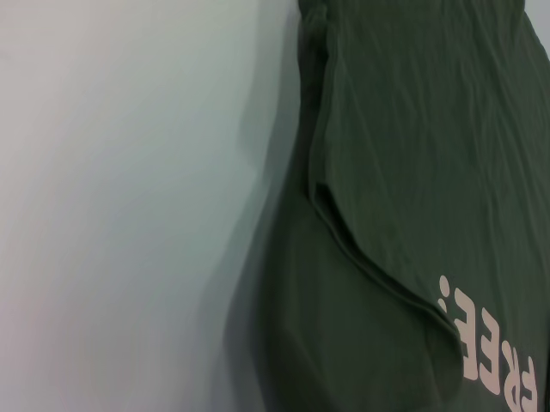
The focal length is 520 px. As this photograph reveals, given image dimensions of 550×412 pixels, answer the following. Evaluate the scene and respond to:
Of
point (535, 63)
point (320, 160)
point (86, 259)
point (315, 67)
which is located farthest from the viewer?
point (535, 63)

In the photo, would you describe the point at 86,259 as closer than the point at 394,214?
Yes

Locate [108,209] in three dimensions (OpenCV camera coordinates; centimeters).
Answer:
(-4.8, 0.0, 15.8)

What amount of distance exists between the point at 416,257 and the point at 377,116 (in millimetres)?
84

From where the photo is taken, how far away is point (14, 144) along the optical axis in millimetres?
141

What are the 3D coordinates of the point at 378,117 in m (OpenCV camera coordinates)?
(0.063, -0.053, 0.301)

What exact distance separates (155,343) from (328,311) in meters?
0.086

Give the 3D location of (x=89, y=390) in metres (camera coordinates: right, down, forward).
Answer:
(-0.048, 0.049, 0.142)

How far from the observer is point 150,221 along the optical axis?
16.9 centimetres

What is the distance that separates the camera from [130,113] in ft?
0.563

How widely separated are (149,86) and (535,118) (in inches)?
21.42

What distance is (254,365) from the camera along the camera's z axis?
0.622 feet

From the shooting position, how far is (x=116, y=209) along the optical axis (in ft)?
0.526

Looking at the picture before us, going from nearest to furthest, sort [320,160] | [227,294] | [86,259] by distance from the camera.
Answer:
[86,259] → [227,294] → [320,160]

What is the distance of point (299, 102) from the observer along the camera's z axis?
24.9 cm

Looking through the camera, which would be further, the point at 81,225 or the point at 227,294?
the point at 227,294

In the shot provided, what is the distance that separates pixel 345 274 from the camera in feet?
0.774

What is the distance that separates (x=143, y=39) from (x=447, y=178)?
24.6 centimetres

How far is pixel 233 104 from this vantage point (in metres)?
0.212

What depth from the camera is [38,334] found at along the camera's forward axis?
13.5 centimetres

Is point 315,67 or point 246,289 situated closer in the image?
point 246,289

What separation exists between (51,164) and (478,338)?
0.300 meters

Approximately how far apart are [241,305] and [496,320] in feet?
0.852
